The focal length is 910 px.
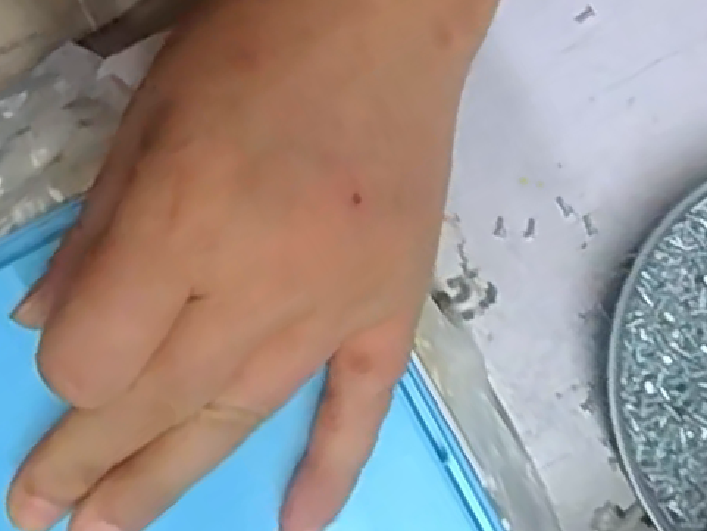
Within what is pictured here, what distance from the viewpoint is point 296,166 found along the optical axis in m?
0.182

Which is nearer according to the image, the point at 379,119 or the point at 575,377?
the point at 379,119

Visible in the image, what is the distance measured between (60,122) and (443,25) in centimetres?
12.2

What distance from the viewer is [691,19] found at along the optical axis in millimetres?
293

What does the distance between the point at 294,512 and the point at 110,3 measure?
0.722 ft

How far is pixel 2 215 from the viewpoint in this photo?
254 mm

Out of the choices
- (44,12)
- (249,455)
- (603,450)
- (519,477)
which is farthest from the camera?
(44,12)

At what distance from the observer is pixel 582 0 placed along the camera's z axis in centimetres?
29.2

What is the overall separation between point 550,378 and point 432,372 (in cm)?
5.4

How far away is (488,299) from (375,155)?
0.350 feet

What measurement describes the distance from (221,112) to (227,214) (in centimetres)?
2.1

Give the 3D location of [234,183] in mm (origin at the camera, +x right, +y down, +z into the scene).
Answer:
(-23, -16, 177)

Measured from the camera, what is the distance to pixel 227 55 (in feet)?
0.612

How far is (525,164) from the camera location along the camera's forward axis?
289 mm

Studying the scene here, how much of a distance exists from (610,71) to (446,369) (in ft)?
0.389

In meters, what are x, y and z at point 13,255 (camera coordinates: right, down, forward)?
(-0.086, -0.003, 0.238)

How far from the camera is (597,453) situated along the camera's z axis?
0.283m

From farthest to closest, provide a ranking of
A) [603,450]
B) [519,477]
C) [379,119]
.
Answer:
[603,450], [519,477], [379,119]

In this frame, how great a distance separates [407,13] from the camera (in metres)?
0.202

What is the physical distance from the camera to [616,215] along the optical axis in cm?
28.7

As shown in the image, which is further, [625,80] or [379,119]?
[625,80]

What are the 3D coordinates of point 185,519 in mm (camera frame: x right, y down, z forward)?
(-39, 60, 226)

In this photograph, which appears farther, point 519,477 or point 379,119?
point 519,477
